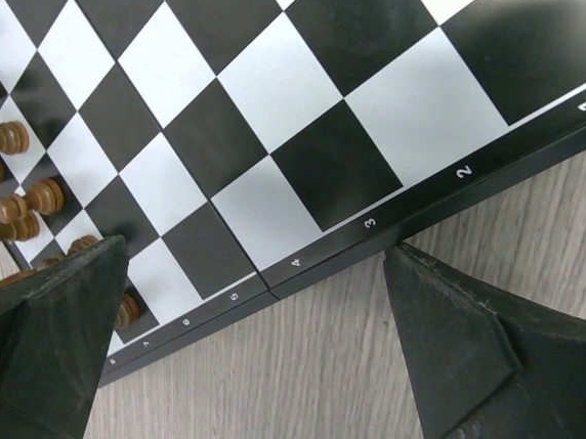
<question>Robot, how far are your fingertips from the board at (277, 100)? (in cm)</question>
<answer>My estimate: 5.0 cm.</answer>
